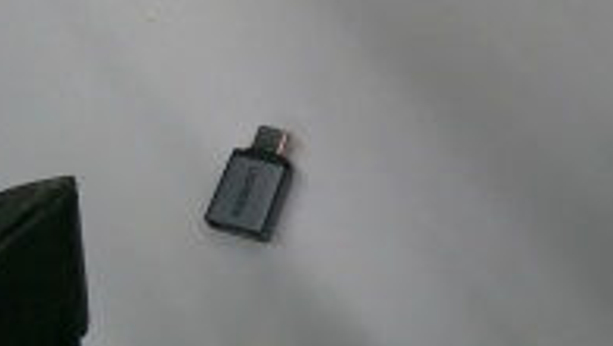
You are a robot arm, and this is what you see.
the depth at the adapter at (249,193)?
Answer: 15.4 cm.
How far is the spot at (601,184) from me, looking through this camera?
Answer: 15.0 cm.
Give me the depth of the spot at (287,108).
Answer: 17.1 cm.
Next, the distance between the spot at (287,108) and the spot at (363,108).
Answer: 1.9 cm.
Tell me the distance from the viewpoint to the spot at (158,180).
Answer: 16.6 cm.
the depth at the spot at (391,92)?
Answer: 16.8 cm.
